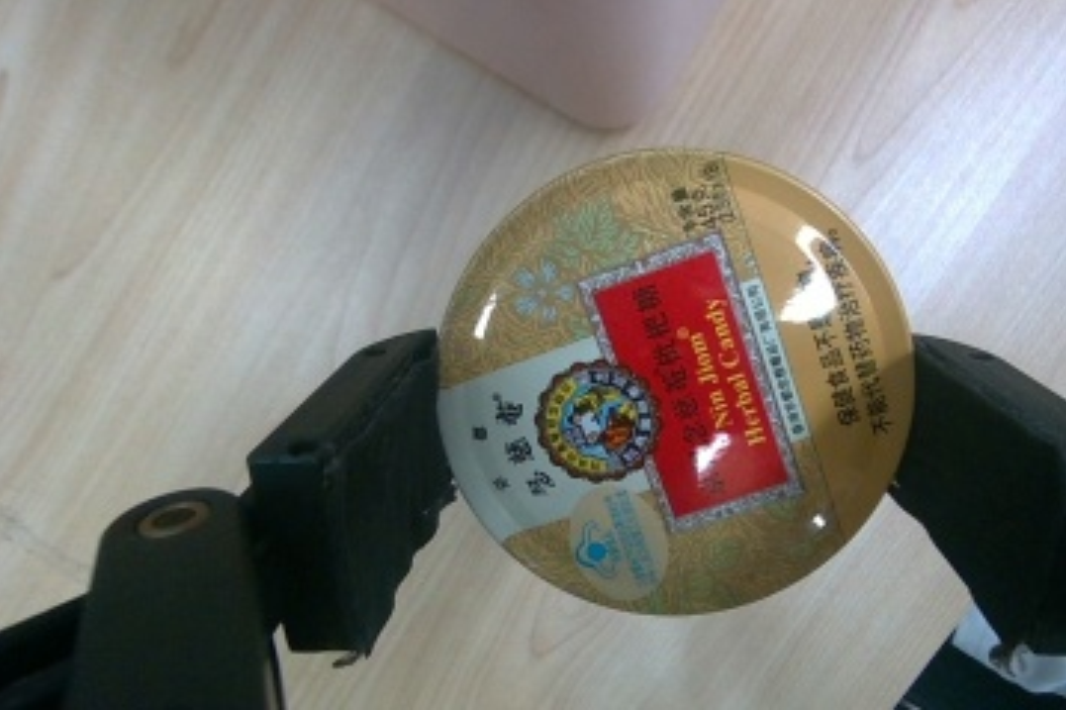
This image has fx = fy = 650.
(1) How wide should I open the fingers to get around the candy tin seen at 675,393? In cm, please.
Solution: 6.7 centimetres
